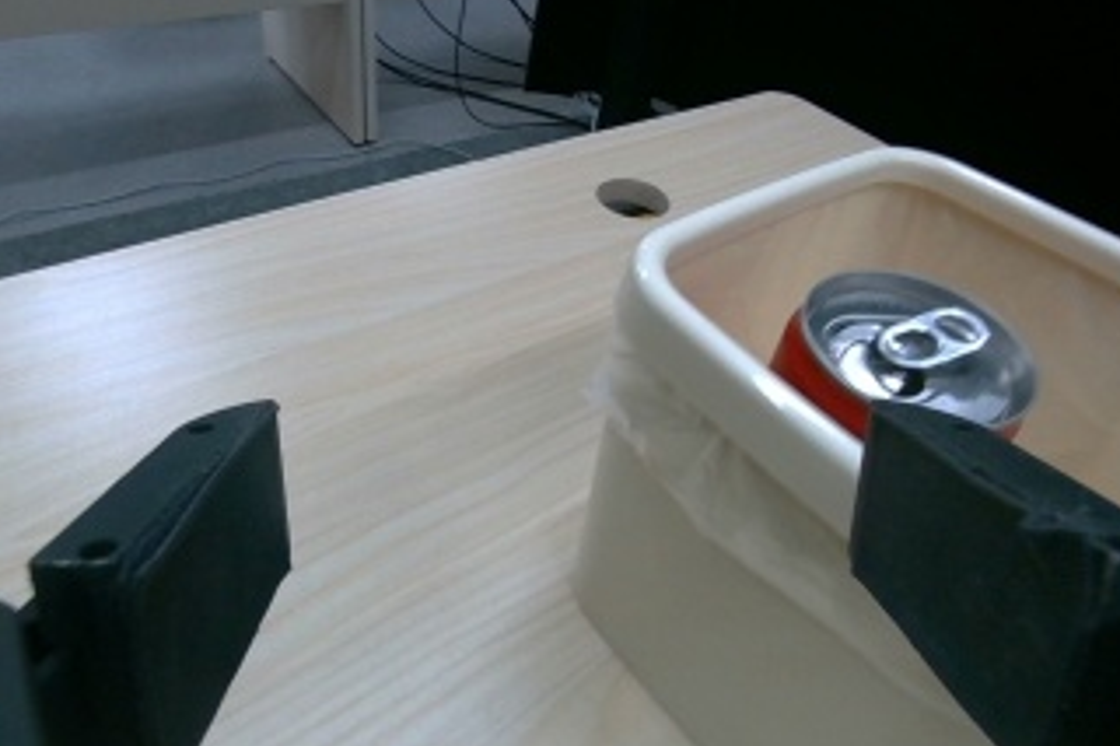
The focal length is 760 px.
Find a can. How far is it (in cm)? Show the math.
Pixel: (894, 337)
Edges: (775, 353), (1027, 353)
Span in the image = 1027 - 775 = 252 px
Actual span ≈ 5.7 cm
Depth = focal length · actual span / span in the image = 760 · 5.7 / 252 = 17.2 cm
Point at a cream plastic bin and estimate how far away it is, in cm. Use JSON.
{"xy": [740, 618], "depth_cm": 20.7}
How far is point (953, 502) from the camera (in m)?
0.078
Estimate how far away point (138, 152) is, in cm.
169.6
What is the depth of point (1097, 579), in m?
0.062
